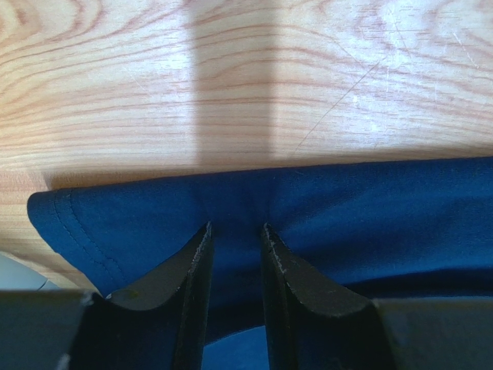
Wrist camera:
Prompt: If the image were rotated by two quarter turns, would the navy cloth at <426, 227> sit on the left or right?
Response: Left

Prompt: To grab the navy cloth at <426, 227>, should the gripper move toward the left or right side of the image?
Response: Right

